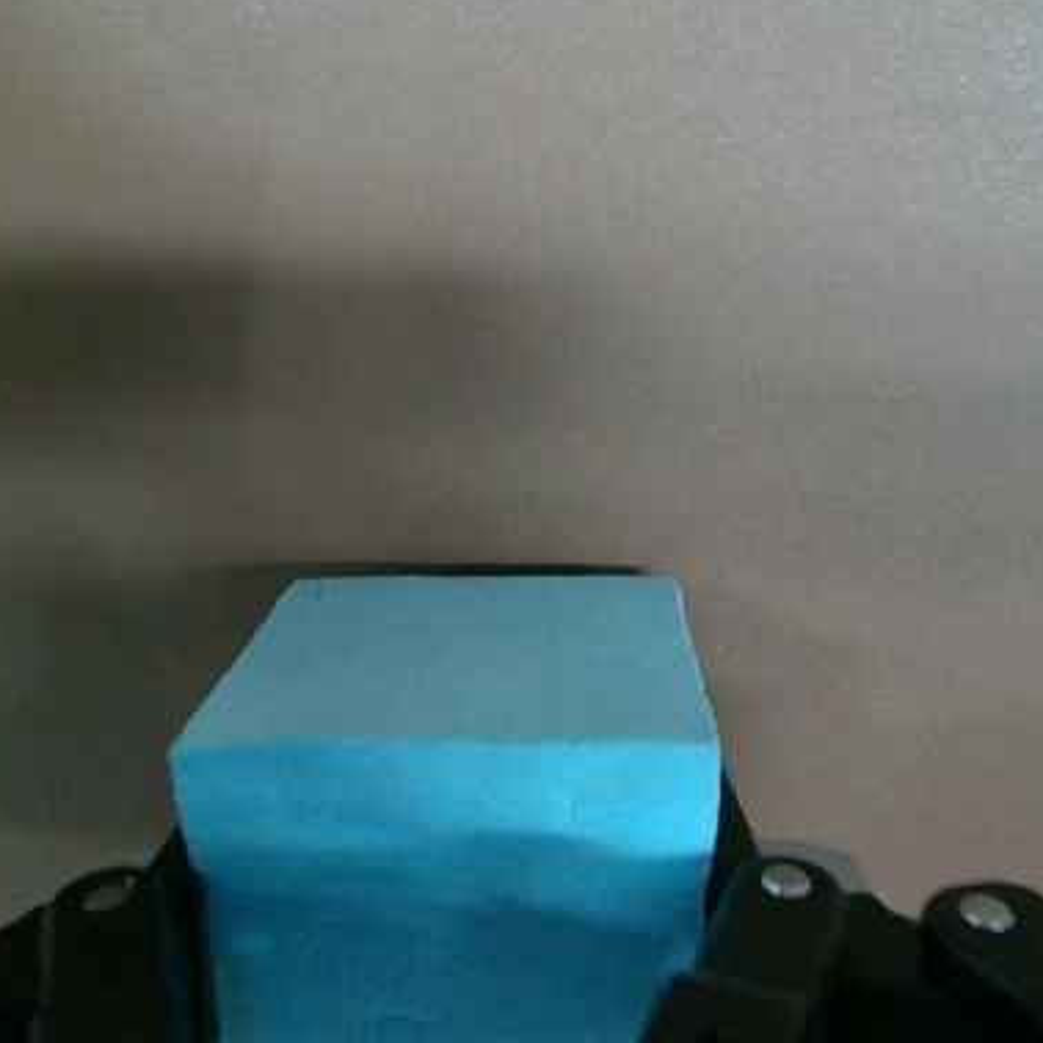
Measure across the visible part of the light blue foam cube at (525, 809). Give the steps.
True span ≈ 5.7 cm
Opposite edges: (180, 809), (716, 809)
Span in the image = 716 − 180 = 536 px
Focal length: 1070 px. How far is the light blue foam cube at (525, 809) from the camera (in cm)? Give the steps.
Distance = focal length × true span ÷ span in the image = 1070 × 5.7 ÷ 536 = 11.4 cm
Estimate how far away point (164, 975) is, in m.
0.095
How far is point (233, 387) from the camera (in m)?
0.179
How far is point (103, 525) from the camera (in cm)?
18.6
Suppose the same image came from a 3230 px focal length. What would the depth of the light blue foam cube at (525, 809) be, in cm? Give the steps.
Distance = focal length × true span ÷ span in the image = 3230 × 5.7 ÷ 536 = 34.3 cm
